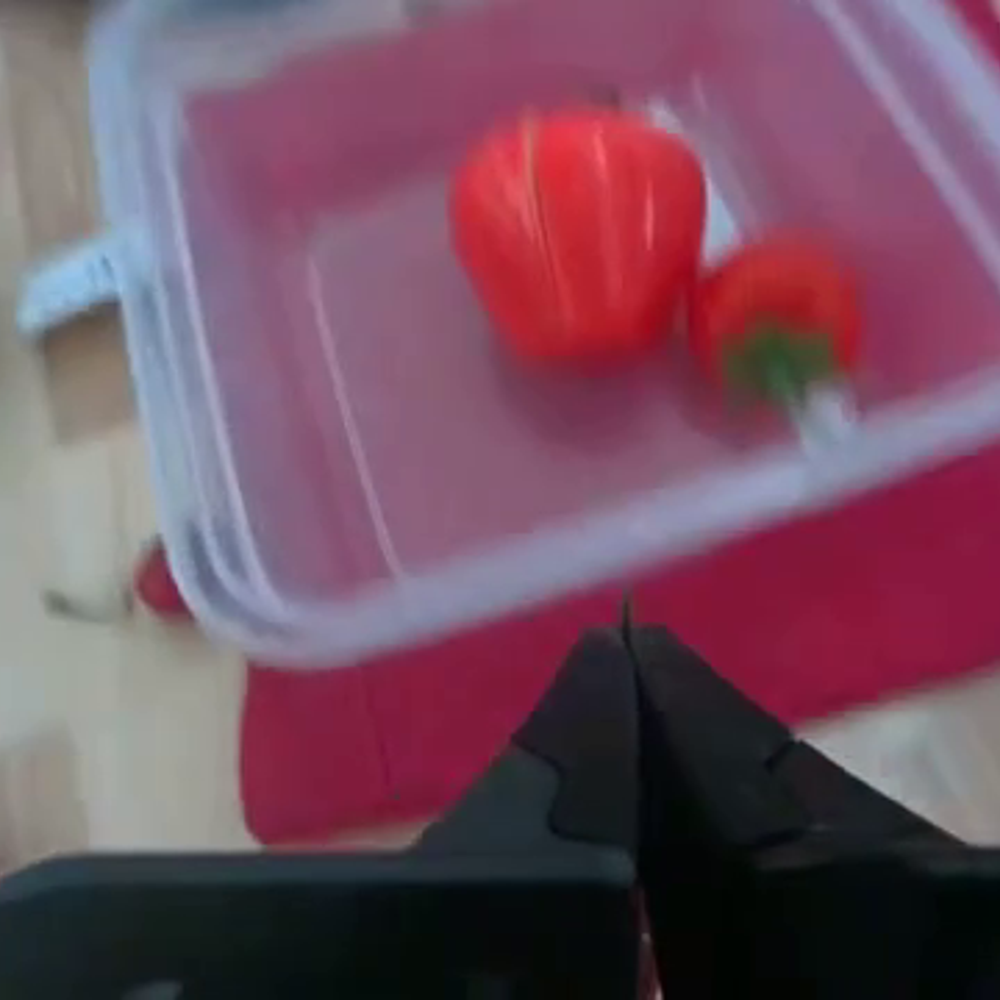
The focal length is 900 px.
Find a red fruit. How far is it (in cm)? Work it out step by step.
Location: (148, 595)
Endpoints: (142, 557), (169, 618)
Span in pixels = sqrt((169 - 142)**2 + (618 - 557)**2) = 67 px
Actual span ~ 1.6 cm
Depth = focal length * actual span / span in pixels = 900 * 1.6 / 67 = 21.5 cm
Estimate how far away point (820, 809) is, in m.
0.063
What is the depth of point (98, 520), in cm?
23.0
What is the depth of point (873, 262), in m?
0.206
